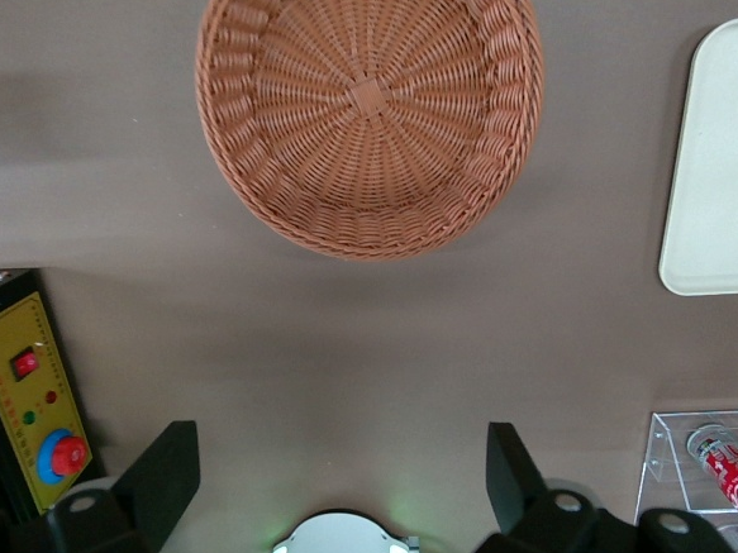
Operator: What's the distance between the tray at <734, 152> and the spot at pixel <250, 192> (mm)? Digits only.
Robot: 468
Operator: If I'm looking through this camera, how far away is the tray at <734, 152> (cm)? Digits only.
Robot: 46.5
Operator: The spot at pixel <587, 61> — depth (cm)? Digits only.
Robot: 44.4
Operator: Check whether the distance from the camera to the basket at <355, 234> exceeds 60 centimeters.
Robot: No.
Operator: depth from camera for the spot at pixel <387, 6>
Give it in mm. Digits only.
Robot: 425
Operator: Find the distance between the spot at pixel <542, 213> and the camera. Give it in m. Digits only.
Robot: 0.499
